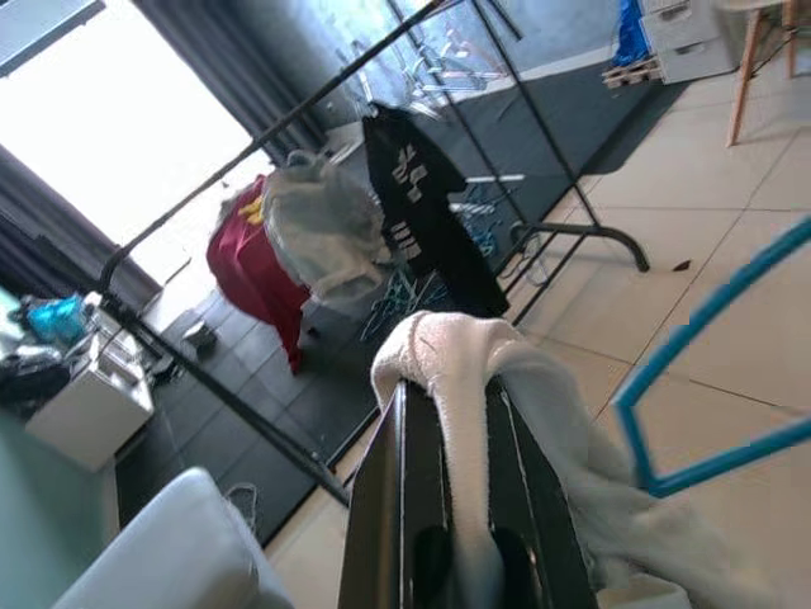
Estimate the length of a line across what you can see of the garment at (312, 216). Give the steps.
True size ≈ 30.0 cm
Edges: (271, 175), (381, 285)
Size in the image = √((381 − 271)² + (285 − 175)²) = 156 px
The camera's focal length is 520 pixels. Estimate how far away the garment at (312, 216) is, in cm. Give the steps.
Depth = focal length × true size ÷ size in the image = 520 × 30.0 ÷ 156 = 100.0 cm
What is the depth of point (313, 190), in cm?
101.8
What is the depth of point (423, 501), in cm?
6.9
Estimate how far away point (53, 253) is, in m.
0.867
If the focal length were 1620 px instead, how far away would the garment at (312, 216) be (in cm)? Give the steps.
Depth = focal length × true size ÷ size in the image = 1620 × 30.0 ÷ 156 = 311.5 cm
